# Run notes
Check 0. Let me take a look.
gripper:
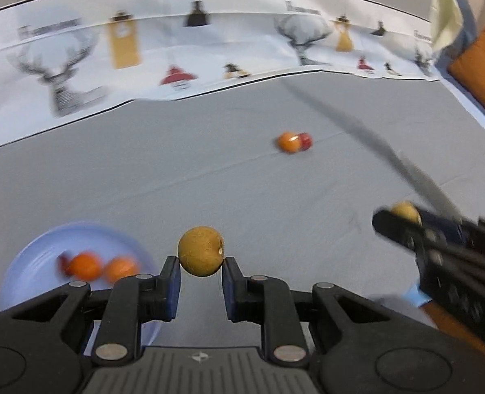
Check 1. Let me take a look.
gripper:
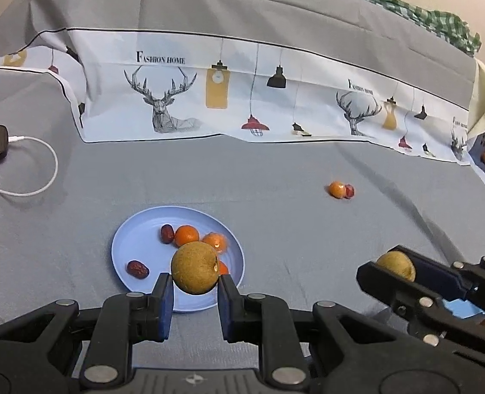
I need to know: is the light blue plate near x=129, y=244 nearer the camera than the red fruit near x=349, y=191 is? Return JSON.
{"result": true}
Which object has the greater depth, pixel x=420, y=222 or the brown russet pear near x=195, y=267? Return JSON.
{"result": "pixel x=420, y=222"}
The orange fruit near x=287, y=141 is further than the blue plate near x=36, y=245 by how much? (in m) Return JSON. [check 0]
{"result_m": 0.21}
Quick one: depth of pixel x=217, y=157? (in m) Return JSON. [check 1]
{"result_m": 0.70}
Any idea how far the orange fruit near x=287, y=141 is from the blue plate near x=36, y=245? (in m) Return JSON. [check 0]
{"result_m": 0.42}
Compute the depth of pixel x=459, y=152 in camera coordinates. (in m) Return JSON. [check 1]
{"result_m": 1.14}
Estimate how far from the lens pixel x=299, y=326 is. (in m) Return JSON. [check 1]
{"result_m": 0.09}
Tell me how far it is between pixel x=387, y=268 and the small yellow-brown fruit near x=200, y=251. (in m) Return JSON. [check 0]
{"result_m": 0.36}
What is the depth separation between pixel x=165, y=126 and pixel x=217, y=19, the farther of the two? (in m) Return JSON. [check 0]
{"result_m": 0.08}
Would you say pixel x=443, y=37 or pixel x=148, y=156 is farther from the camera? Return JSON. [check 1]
{"result": "pixel x=443, y=37"}
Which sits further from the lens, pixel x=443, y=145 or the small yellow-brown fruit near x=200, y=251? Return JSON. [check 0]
{"result": "pixel x=443, y=145"}
